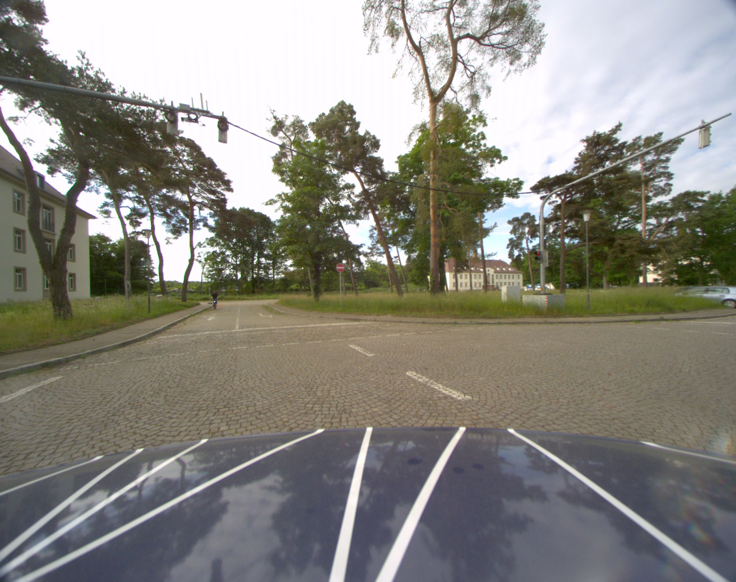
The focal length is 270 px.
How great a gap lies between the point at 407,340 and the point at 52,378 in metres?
8.85

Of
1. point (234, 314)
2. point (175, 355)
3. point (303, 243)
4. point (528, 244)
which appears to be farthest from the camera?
point (528, 244)

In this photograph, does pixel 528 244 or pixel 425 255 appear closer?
pixel 425 255

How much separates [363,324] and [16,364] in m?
11.0

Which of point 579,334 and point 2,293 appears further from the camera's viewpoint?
point 2,293

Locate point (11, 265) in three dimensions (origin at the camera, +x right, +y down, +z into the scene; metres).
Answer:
(-31.06, -2.20, 24.27)

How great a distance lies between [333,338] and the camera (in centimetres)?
990

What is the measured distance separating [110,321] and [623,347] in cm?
1963

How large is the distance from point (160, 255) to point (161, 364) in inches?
1490

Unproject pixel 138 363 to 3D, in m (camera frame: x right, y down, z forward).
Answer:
(-5.81, 1.82, 7.05)

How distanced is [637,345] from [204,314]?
24.7 m

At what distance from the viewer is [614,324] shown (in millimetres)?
12175

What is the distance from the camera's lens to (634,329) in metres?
10.8

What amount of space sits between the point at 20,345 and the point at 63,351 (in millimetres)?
1197

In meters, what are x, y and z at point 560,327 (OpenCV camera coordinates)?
(8.51, 1.62, 12.07)

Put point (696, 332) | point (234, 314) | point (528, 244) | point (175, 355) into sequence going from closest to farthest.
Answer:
point (175, 355) → point (696, 332) → point (234, 314) → point (528, 244)

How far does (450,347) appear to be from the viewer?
8.05 metres

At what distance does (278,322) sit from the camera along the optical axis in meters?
15.0

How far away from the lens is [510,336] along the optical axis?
32.2ft

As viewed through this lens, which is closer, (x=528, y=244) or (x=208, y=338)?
(x=208, y=338)

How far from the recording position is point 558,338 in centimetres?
918

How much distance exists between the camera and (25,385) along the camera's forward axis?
5642 mm

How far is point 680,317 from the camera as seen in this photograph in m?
13.8
